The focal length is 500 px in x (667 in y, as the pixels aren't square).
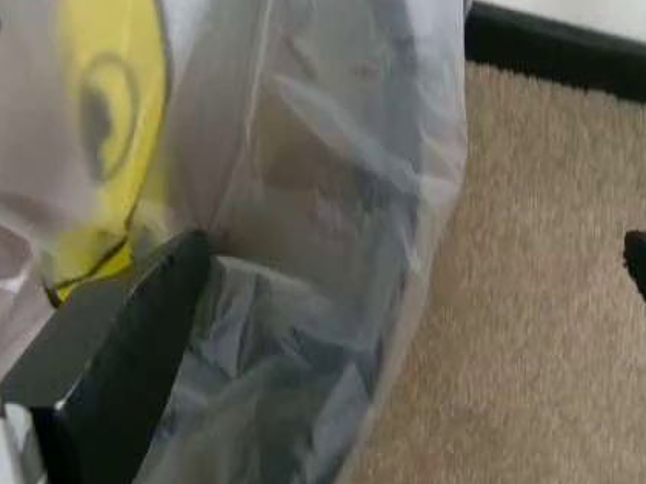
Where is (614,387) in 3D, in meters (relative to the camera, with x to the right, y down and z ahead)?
(0.215, 0.081, 0.352)

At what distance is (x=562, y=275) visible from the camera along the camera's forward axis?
37.9cm

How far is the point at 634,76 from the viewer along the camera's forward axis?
1.328ft

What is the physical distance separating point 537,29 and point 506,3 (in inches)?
1.32

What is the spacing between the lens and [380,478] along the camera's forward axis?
1.124ft

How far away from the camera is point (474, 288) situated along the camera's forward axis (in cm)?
37.9

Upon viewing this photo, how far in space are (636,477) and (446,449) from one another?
5.29 inches

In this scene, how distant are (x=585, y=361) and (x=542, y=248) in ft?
0.237

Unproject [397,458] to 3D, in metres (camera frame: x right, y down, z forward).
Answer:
(0.052, 0.113, 0.346)

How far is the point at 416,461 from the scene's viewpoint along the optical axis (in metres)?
0.345

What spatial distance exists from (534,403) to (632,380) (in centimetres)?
7.8

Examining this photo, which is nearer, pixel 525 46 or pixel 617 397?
pixel 617 397

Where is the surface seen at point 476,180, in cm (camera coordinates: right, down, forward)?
(12.7, -3.8, 40.5)

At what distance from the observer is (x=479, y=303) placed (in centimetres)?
37.5

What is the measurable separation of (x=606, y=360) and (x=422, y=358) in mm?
139

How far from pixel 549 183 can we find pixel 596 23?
0.102 meters

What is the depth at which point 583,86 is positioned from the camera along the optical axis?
425 millimetres

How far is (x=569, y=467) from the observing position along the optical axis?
33.8cm

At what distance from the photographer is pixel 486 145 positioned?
414 mm
